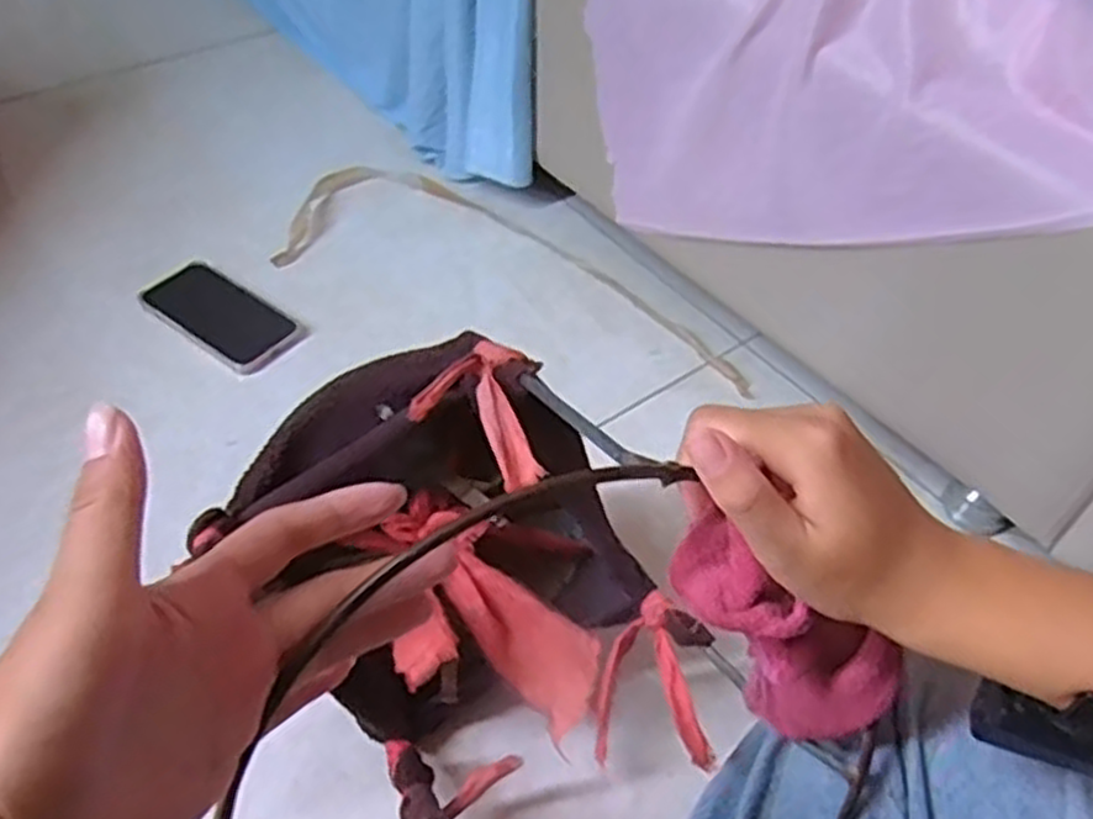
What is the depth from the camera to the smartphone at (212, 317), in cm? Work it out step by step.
Edge pixels: (166, 277), (279, 354)
Real size across the line of sight ≈ 12.7 cm
Size in the image = √((279 − 166)² + (354 − 277)²) = 137 px
Focal length ≈ 900 px
Distance from the camera = focal length × real size ÷ size in the image = 900 × 12.7 ÷ 137 = 83.4 cm
